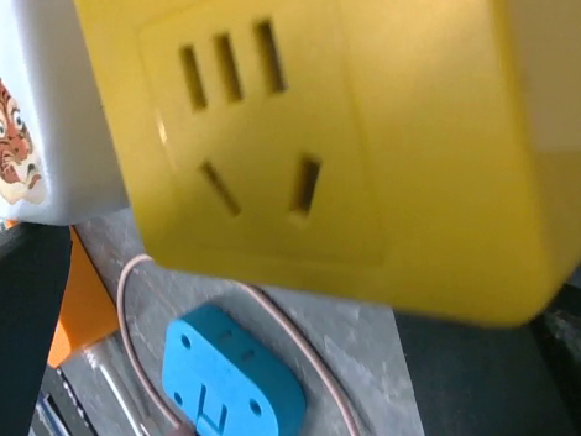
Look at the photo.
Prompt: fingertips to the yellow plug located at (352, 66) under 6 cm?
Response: Nope.

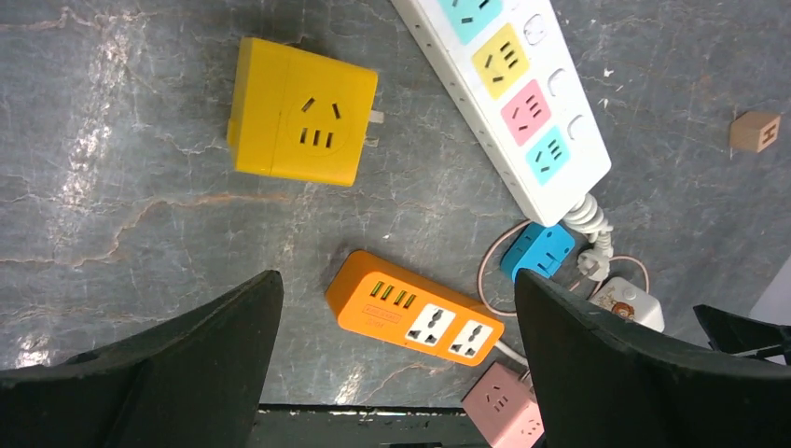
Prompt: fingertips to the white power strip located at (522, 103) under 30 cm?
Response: Yep.

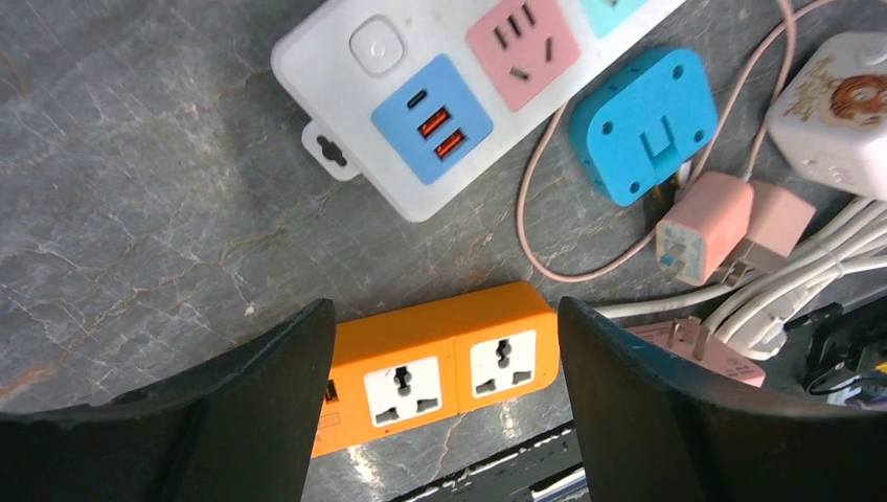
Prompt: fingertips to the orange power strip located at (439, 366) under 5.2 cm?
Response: Nope.

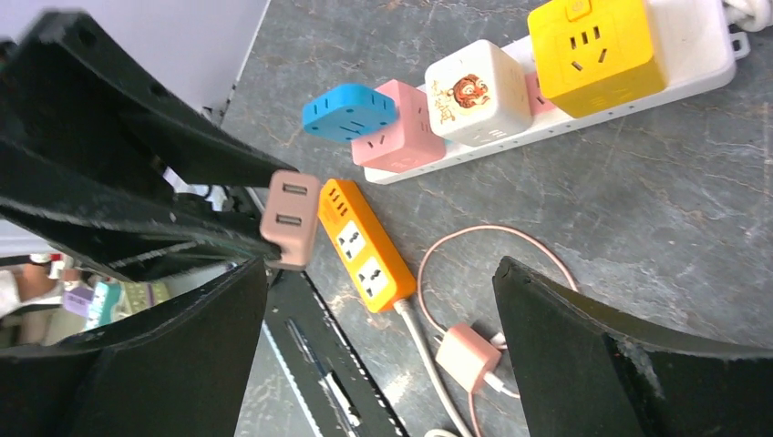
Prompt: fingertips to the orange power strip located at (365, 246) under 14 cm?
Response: Nope.

